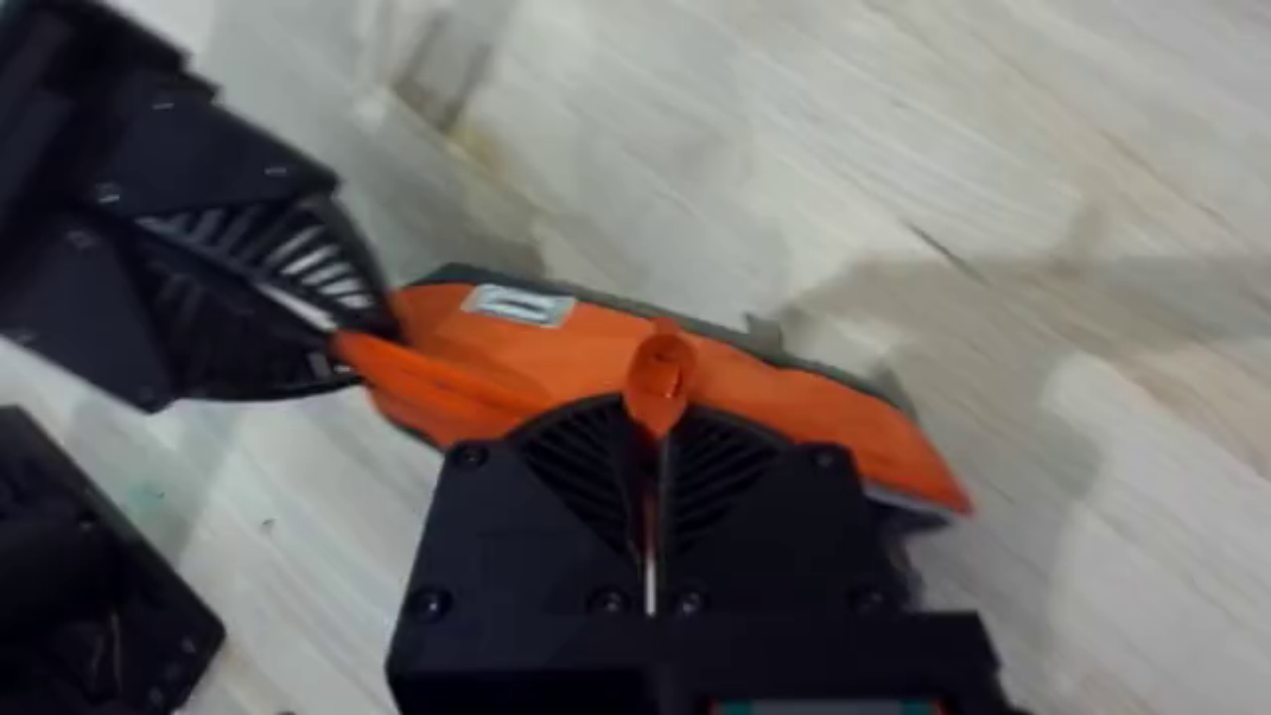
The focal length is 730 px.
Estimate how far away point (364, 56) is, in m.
0.356
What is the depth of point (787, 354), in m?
0.305
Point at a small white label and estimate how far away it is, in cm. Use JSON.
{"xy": [501, 300], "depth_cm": 28.2}
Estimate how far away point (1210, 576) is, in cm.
26.6
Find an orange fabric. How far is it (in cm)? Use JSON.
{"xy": [487, 370], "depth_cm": 24.5}
